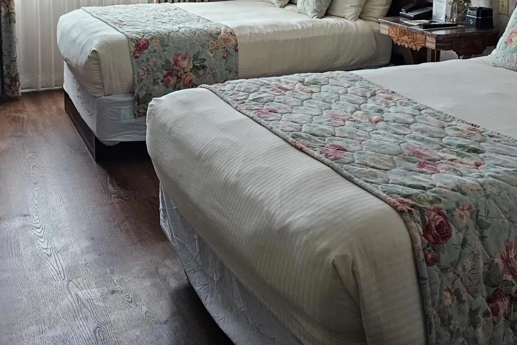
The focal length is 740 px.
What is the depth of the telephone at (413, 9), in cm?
456.6
